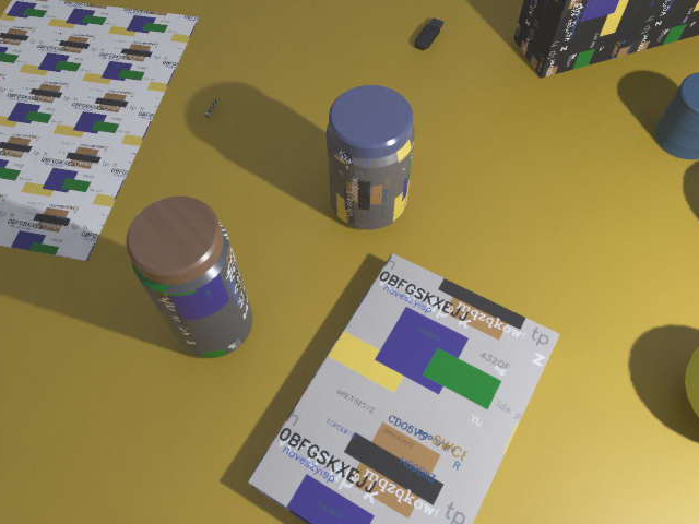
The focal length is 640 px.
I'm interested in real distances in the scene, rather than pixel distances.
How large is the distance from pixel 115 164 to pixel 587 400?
43.3 cm

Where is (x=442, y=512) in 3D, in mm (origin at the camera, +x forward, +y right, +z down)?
(405, 58, 156)

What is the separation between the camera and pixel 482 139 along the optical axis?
0.578 m

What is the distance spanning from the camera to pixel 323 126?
0.588m

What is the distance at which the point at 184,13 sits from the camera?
66.6 cm

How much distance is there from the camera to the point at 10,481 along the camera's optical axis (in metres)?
0.434

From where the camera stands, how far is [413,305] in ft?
1.561

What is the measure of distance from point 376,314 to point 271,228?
124mm

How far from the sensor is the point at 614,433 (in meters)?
0.448

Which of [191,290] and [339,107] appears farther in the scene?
[339,107]

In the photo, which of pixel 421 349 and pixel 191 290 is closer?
pixel 191 290

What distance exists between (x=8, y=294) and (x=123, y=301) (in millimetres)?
95

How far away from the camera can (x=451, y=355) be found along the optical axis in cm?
45.6

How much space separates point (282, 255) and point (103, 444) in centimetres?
19.3

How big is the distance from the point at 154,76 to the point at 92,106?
2.59 inches

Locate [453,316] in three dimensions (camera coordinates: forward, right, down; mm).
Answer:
(471, 76, 39)

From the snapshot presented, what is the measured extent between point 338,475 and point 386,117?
0.244 meters

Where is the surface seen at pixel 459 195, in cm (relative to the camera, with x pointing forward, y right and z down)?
(54.8, 9.3, -5.6)

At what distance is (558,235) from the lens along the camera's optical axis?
52.7 centimetres

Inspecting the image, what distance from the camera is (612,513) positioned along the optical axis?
42.2cm
